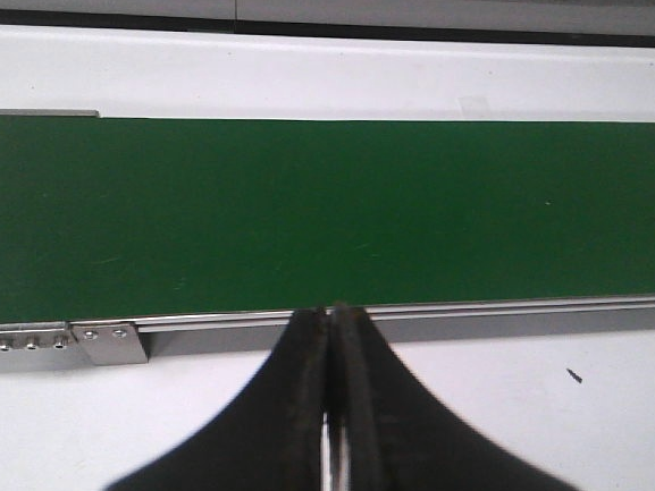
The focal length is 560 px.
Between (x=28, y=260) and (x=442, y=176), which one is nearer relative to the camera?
(x=28, y=260)

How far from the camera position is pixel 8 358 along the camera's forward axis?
36.5cm

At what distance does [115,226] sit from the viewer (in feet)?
1.13

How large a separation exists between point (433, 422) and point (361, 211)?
0.986 feet

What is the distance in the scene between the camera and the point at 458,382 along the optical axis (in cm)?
39.8

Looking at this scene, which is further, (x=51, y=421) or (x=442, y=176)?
(x=442, y=176)

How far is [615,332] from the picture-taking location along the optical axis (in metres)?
0.43

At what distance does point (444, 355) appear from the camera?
1.335ft

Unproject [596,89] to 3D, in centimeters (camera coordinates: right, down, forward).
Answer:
(27.1, -15.8, 55.7)

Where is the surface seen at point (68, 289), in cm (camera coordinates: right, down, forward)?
(-14.7, 2.5, 32.1)

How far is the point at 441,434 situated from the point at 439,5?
52.6 cm

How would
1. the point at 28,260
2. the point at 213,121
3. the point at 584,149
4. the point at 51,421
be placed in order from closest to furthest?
the point at 28,260 → the point at 51,421 → the point at 213,121 → the point at 584,149

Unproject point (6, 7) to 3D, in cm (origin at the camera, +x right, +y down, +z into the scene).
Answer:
(-29.0, -21.5, 49.7)

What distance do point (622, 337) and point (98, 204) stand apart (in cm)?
38.9

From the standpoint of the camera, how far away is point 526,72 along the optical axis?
1.823 feet

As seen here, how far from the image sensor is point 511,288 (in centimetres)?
35.8

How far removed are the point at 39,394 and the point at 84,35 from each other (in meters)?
0.32

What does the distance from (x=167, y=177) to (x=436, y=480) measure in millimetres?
332

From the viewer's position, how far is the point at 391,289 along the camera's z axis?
13.69 inches

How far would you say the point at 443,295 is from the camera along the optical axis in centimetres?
35.0

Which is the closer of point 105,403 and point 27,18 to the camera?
point 105,403

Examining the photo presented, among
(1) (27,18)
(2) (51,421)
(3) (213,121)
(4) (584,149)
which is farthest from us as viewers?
(1) (27,18)

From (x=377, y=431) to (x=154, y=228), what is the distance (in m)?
0.30
